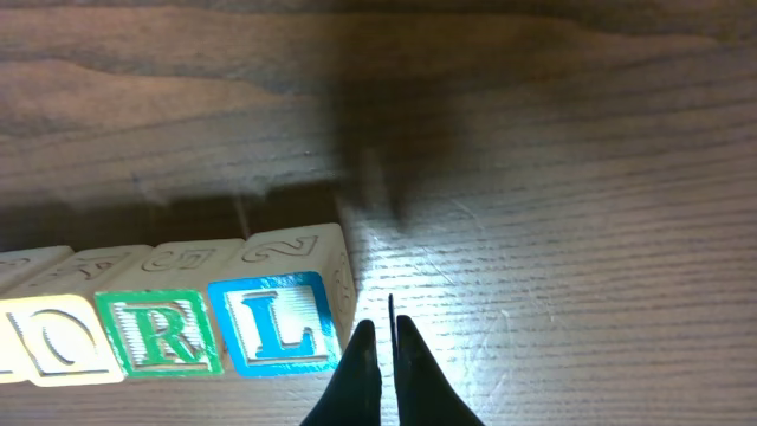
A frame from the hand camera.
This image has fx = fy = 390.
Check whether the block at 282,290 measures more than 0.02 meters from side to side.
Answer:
yep
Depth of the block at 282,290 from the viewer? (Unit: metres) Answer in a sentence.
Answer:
The block at 282,290 sits 0.093 meters from the camera.
